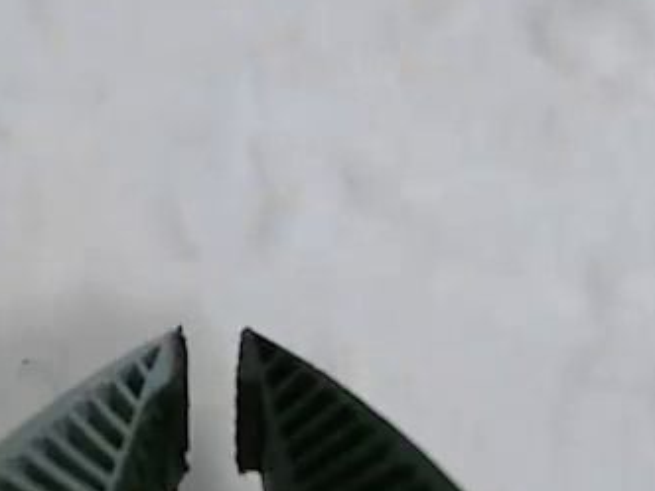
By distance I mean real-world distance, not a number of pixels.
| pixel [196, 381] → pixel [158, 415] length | 1 cm |
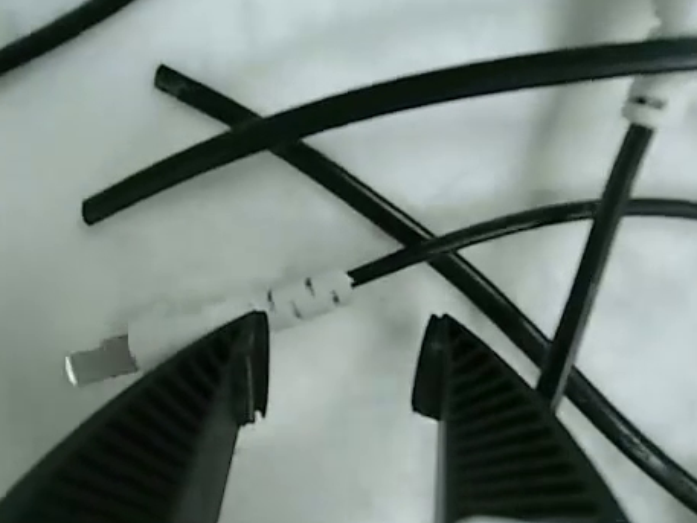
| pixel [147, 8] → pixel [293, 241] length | 6 cm |
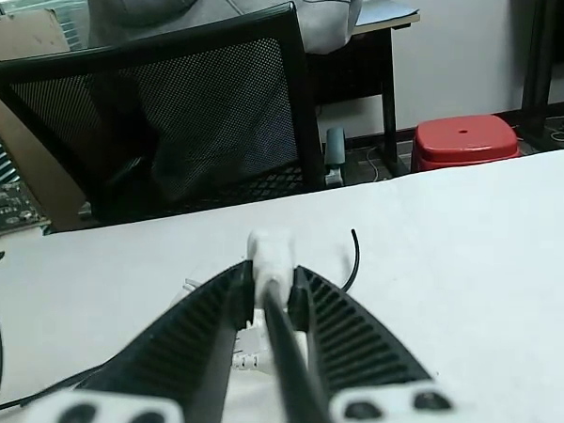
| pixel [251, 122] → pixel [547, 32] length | 146 cm |
